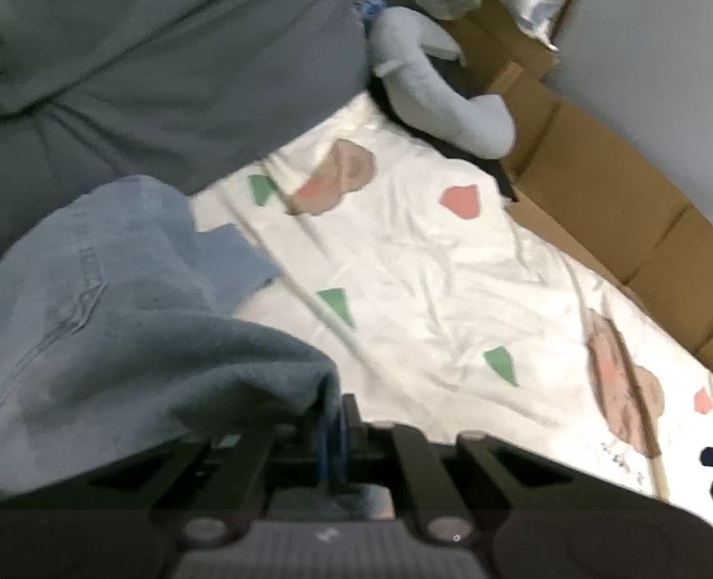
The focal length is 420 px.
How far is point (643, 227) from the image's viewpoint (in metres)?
0.589

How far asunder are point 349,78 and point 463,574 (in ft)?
1.875

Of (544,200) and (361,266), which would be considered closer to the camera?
(361,266)

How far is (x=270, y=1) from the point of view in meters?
0.369

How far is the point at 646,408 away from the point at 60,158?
758 mm

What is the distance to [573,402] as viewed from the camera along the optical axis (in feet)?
1.419

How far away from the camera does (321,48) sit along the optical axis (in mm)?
456

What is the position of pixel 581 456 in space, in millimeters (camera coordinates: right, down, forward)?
(260, 185, 388)

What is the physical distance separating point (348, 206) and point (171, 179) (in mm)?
215

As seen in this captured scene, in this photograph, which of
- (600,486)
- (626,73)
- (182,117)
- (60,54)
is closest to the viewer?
(600,486)

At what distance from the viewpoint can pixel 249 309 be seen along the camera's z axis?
0.387 m

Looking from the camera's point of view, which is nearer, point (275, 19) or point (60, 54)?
point (60, 54)

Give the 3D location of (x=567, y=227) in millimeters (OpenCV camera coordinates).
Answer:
(402, -120, 702)

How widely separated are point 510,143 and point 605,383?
1.279ft

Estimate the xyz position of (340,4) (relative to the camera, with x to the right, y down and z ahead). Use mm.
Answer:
(-14, -381, 450)

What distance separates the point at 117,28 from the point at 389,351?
1.341 ft

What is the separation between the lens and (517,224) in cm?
61.7

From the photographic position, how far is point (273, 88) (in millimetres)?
441

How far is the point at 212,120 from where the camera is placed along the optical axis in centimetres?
41.3

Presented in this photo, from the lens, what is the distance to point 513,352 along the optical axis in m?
0.454

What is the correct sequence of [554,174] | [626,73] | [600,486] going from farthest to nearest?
[554,174] → [626,73] → [600,486]

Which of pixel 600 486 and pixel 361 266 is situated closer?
pixel 600 486

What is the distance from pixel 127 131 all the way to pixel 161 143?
0.043m
